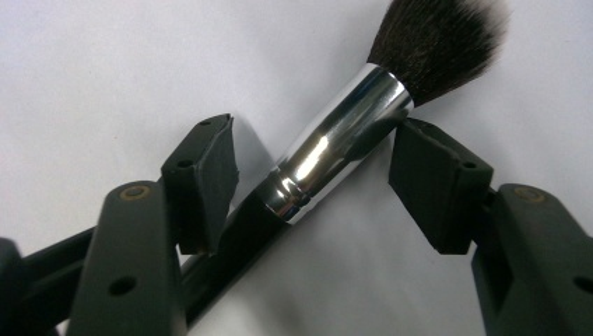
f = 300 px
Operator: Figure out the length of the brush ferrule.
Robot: About 0.052 meters
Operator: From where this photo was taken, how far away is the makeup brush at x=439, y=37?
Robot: About 0.080 meters
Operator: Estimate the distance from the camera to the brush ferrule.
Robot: About 0.086 meters
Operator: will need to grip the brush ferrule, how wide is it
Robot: About 0.018 meters
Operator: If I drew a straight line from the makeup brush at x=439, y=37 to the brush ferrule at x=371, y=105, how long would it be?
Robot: About 0.025 meters
